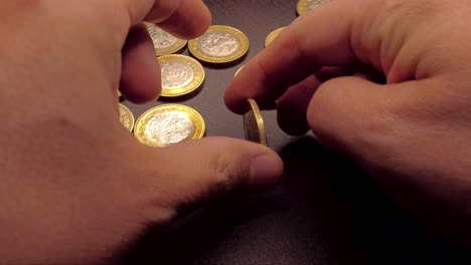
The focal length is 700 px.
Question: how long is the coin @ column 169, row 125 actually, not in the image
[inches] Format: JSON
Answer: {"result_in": 0.9}

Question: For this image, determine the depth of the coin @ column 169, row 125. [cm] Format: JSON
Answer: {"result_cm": 23.3}

